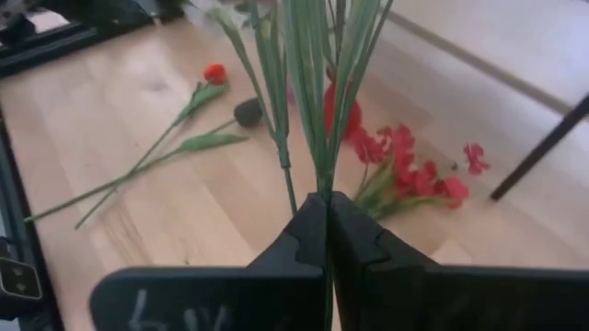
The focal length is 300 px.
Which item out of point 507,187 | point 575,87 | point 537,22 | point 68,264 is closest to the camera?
point 68,264

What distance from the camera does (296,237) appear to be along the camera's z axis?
74 millimetres

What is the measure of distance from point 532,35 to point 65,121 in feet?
2.724

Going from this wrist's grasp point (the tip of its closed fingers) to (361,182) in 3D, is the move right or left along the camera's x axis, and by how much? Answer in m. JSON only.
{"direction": "right", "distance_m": 0.074}

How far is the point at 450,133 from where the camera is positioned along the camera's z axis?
421 mm

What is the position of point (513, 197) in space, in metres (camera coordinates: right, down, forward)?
(0.267, 0.040, 0.359)

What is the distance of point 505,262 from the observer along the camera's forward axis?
31.3cm

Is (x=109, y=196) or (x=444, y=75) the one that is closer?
(x=109, y=196)

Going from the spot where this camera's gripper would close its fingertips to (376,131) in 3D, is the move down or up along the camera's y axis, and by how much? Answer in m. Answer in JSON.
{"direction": "up", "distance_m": 0.065}

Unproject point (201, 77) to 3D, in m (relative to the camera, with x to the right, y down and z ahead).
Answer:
(-0.157, -0.148, 0.508)

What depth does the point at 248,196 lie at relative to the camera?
0.371 m

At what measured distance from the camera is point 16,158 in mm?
420

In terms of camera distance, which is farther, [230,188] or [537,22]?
[537,22]

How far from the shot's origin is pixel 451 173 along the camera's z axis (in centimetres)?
38.1

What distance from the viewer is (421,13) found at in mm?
610

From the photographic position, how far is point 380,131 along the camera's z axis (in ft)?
1.405

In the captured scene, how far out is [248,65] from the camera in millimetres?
524

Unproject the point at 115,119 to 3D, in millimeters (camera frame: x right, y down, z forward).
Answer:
(-274, -70, 457)

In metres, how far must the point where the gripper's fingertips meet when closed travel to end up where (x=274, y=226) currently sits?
0.243

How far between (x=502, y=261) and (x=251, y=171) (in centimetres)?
30.1

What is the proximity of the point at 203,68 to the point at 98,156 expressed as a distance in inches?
8.78

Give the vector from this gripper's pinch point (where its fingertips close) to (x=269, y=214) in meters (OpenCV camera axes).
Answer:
(-0.039, 0.041, 0.244)

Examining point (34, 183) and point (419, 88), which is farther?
point (419, 88)

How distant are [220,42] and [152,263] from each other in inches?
16.35

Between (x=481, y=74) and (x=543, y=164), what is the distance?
7.42 inches

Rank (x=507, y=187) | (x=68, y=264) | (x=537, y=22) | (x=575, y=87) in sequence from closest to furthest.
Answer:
(x=68, y=264), (x=507, y=187), (x=575, y=87), (x=537, y=22)

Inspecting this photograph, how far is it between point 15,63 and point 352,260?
2.290ft
